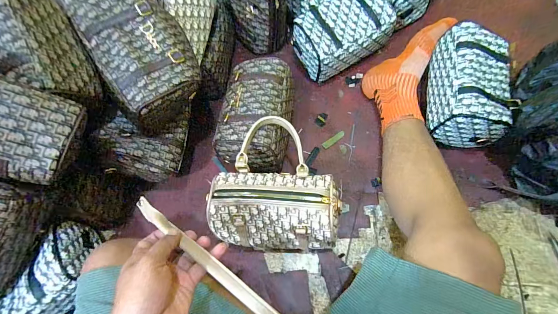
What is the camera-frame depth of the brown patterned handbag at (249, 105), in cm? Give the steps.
Edge pixels: (280, 58), (252, 171)
True span parallel to the image plane ≈ 24.4 cm
Apparent span = √((280 - 252)² + (171 - 58)²) = 116 px
Focal length ≈ 290 px
Depth = focal length × true span / apparent span = 290 × 24.4 / 116 = 61.0 cm
